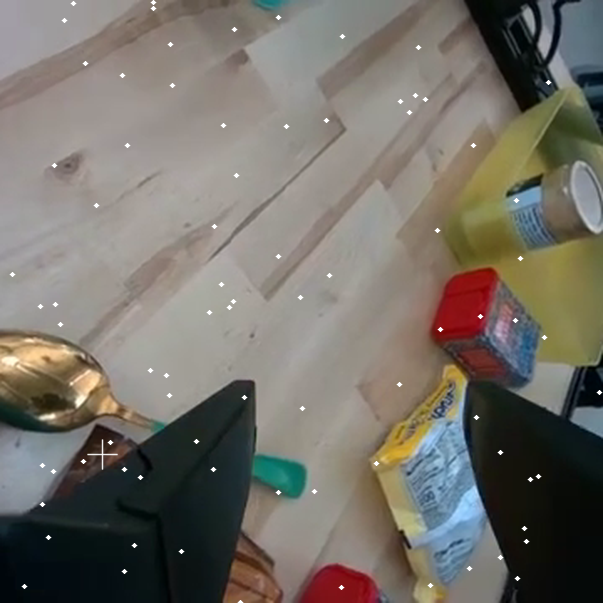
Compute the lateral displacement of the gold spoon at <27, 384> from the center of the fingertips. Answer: left by 13.3 cm
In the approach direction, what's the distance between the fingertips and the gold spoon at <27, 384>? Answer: 10.7 cm
